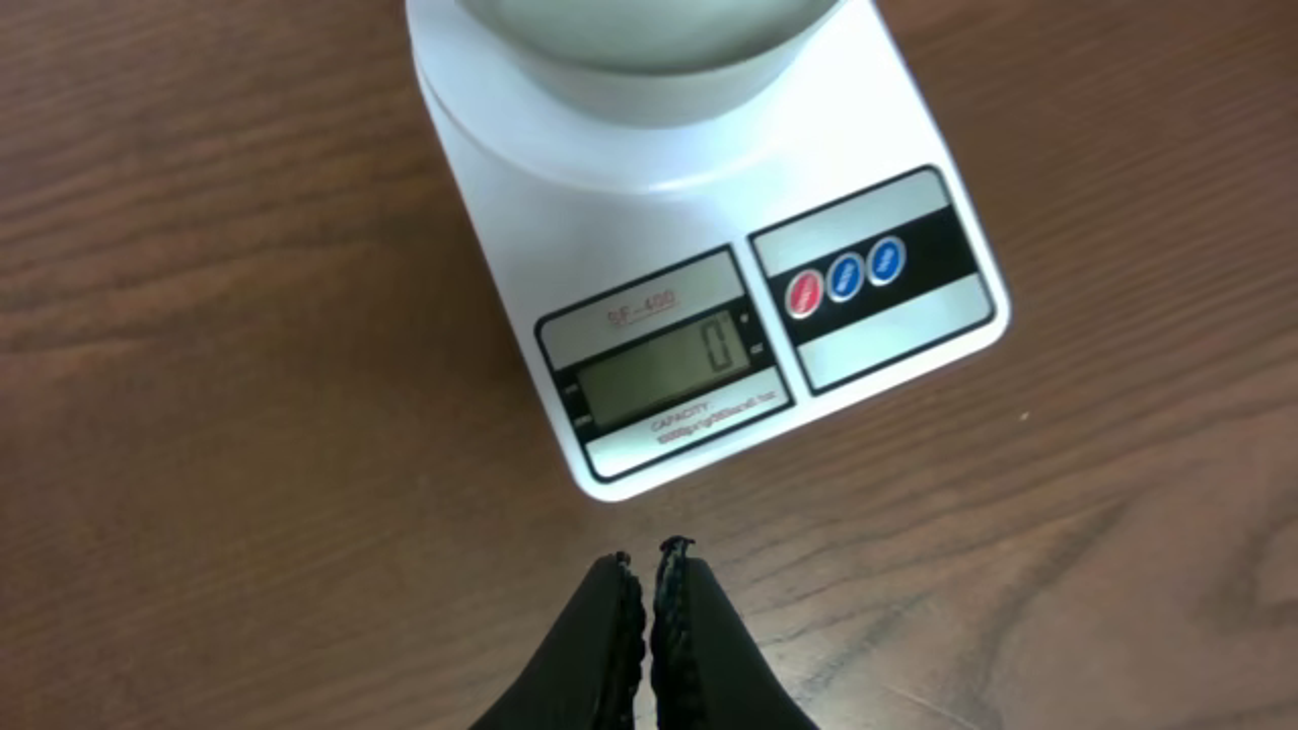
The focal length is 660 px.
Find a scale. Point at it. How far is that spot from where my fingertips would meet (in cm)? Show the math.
Where the fingertips would meet: pixel (647, 599), depth ≈ 9.5 cm
Scale: pixel (497, 173), depth ≈ 20.9 cm
Ahead = object depth - fingertip depth = 20.9 - 9.5 = 11.4 cm
Right of the fingertips ≈ -4.9 cm
Down from the fingertips ≈ -9.5 cm
Distance = √(ahead² + right² + down²) = √(11.4² + (-4.9)² + (-9.5)²) = 15.6 cm
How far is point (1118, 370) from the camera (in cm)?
22.5
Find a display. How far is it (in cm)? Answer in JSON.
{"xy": [680, 366], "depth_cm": 20.6}
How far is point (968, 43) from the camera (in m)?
0.243
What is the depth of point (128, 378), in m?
0.221
